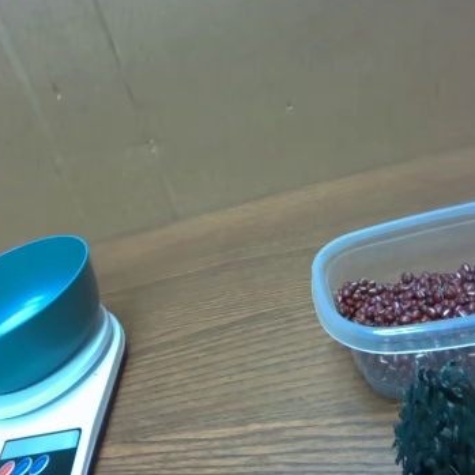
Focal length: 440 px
Q1. Would the horizontal pixel coordinate of the centre be smaller than that of the blue bowl at (12, 343)?
A1. no

Q2. If this image were split down the middle into two tiles, which tile would hold the blue bowl at (12, 343), left or right?
A2. left

